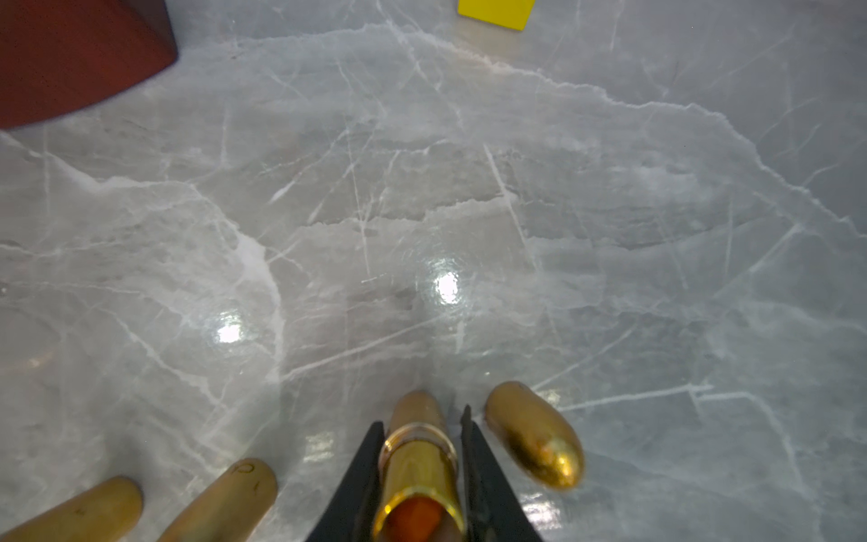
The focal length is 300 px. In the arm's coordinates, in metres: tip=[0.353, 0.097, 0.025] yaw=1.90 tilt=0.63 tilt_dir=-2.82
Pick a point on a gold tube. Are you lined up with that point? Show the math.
Gold tube: pixel (97, 516)
Going straight down, the gripper lands at: (426, 438)
Offset right in the image ≈ -0.098 m
Offset up in the image ≈ -0.020 m
Image right, in the arm's axes = (cos(yaw), sin(yaw)) = (cos(1.90), sin(1.90)) = (-0.323, 0.946)
Image up, in the arm's axes = (-sin(yaw), cos(yaw)) = (-0.946, -0.323)
Move = offset right · image right + offset up · image up = -0.098 · (-0.323, 0.946) + (-0.020) · (-0.946, -0.323) = (0.051, -0.086) m
Target = tip + move = (0.353, 0.097) + (0.051, -0.086) = (0.404, 0.011) m
Length of the move = √(0.051² + (-0.086)²) = 0.100 m
Lined up (within 0.02 m)? 0.100 ≥ 0.02, so no
